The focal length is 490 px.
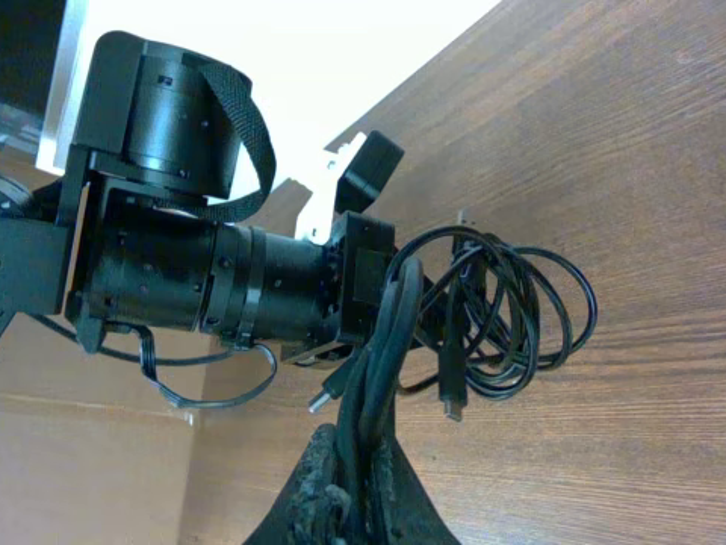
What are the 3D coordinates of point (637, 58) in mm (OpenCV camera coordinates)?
(214, -167, 378)

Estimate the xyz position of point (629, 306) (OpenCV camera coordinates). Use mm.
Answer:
(182, 23, 333)

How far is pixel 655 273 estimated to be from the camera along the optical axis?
1.066 ft

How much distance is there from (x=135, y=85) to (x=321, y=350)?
144 mm

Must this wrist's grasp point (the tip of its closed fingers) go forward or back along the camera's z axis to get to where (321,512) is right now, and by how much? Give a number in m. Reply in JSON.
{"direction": "back", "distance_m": 0.033}

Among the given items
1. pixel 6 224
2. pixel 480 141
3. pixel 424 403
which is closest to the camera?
pixel 6 224

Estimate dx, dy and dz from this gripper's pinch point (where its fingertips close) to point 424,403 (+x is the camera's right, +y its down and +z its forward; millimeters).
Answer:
(59, 90, 373)

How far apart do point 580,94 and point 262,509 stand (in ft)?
2.039

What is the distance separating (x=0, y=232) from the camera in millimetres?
173

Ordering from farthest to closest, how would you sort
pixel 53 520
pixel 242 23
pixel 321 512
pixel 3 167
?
pixel 3 167 > pixel 53 520 > pixel 242 23 > pixel 321 512

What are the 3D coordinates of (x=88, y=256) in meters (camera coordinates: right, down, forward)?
(-0.115, -0.007, 0.205)

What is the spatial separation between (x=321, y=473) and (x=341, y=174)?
219 millimetres

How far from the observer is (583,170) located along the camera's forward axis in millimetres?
393

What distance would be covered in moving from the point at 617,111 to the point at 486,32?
221 millimetres

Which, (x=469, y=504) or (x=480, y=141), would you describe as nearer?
(x=469, y=504)

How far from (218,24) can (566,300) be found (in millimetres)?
510

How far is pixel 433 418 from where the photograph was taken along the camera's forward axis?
45.4 cm

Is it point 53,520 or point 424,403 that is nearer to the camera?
point 424,403

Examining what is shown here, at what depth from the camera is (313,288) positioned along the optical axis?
0.239m

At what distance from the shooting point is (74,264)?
0.203 meters

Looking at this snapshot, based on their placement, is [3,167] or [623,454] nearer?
[623,454]

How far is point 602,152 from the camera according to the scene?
1.255ft

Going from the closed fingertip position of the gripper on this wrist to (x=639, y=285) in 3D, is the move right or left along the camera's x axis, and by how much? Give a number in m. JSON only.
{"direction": "right", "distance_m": 0.188}

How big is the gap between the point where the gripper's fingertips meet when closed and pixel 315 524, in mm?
37

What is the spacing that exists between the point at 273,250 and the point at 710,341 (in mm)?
260

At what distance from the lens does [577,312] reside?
364 millimetres

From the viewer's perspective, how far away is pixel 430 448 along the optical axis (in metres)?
0.446
